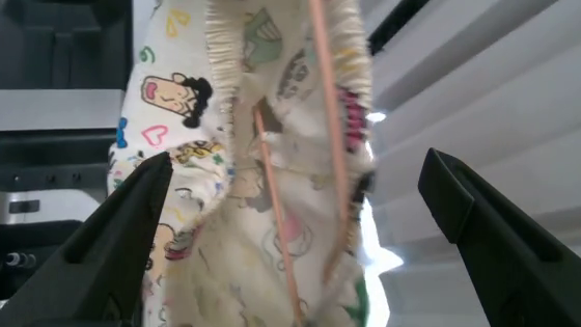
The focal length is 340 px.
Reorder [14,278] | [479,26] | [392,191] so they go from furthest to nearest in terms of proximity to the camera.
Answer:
[392,191] → [479,26] → [14,278]

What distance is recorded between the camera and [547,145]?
843 millimetres

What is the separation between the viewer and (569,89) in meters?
0.811

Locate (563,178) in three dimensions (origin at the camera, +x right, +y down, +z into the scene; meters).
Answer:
(0.631, 0.034, 0.806)

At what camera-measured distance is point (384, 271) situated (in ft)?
4.254

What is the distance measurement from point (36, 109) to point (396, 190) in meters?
1.187

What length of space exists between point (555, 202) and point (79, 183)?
38.27 inches

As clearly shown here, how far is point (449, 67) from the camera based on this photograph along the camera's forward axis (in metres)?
1.161

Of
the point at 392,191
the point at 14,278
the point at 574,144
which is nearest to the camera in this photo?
the point at 14,278

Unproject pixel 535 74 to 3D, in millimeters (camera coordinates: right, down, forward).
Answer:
(622, -226, 883)

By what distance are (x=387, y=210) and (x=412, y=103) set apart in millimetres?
421

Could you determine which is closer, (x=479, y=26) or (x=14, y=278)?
(x=14, y=278)

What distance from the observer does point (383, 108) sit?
1448 mm

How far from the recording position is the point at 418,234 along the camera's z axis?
120.7cm

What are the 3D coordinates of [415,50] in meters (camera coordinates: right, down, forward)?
(0.453, -0.412, 1.249)

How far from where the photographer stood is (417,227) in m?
1.213

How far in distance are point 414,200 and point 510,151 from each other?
1.220 ft

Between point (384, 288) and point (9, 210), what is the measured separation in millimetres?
1221

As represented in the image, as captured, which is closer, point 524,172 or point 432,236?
point 524,172

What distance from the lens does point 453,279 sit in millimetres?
1052

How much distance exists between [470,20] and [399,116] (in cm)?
39.8

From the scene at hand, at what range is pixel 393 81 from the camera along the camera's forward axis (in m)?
1.351
